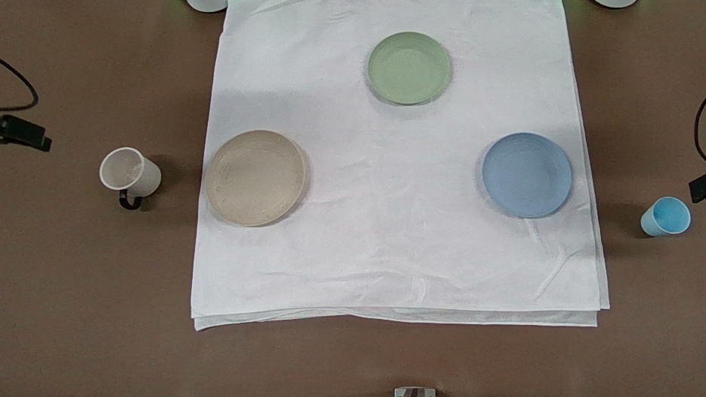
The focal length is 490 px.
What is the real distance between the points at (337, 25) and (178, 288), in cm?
71.4
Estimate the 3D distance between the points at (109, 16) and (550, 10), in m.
1.148
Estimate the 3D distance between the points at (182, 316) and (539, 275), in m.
0.744
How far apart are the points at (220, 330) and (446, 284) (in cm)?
47.5
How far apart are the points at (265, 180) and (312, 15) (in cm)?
44.9
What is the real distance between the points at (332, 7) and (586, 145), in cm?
71.4
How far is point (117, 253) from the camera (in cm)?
107.7
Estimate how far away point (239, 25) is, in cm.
126.4
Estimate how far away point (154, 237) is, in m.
1.089
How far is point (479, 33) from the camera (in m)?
1.250
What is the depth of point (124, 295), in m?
1.046
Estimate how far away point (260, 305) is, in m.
1.016
